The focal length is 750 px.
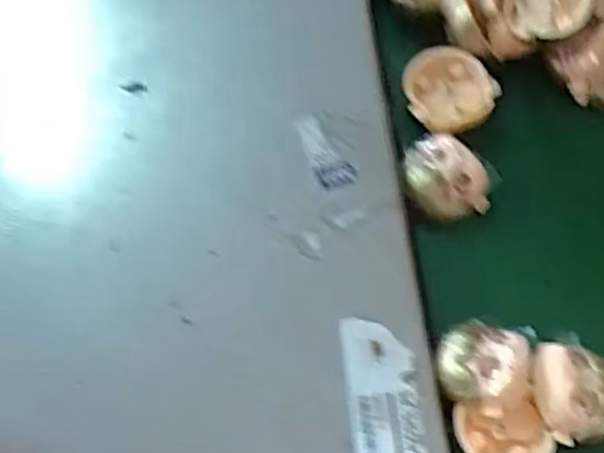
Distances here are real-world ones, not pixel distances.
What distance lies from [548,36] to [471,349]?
0.19 meters

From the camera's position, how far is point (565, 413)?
349 millimetres

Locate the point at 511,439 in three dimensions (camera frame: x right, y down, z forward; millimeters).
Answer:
(101, 102, 358)

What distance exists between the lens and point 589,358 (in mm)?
364

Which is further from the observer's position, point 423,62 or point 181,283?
point 423,62

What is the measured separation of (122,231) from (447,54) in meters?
0.21

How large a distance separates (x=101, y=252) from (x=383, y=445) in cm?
16.7

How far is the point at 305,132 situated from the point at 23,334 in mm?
176

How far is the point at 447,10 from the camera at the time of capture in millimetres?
444

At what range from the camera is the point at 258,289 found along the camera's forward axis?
14.69 inches

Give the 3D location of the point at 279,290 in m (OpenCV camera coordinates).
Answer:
(-0.011, 0.032, 0.373)

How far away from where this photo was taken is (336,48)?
437 mm

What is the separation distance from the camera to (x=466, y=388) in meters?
0.35

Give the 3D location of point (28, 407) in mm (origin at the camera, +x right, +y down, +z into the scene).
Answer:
(-129, 86, 363)

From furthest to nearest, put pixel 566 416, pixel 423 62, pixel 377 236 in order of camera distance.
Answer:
pixel 423 62 → pixel 377 236 → pixel 566 416

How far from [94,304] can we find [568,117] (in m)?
0.29

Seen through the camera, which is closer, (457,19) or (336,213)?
(336,213)

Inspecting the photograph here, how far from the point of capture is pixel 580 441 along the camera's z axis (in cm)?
35.3

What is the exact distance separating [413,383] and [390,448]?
0.03 metres

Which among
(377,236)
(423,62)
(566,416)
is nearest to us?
(566,416)

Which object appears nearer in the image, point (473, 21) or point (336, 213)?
point (336, 213)

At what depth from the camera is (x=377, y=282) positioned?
0.37 metres

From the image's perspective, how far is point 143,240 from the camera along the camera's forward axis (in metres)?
0.38
